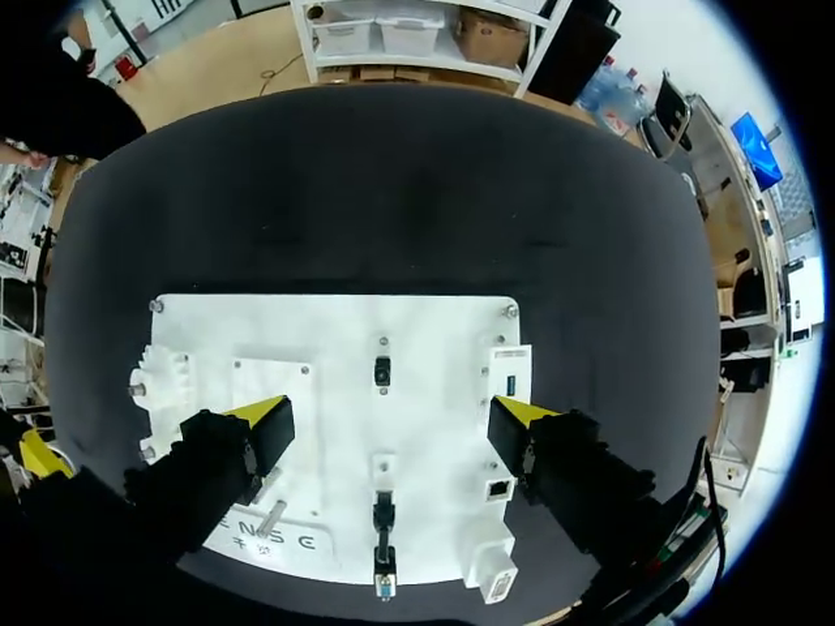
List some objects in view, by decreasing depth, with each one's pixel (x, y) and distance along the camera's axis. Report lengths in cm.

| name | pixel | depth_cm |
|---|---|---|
| cardboard box | [406, 73] | 98.8 |
| cardboard box | [332, 74] | 98.0 |
| cardboard box | [367, 72] | 97.9 |
| white assembly board | [411, 381] | 17.0 |

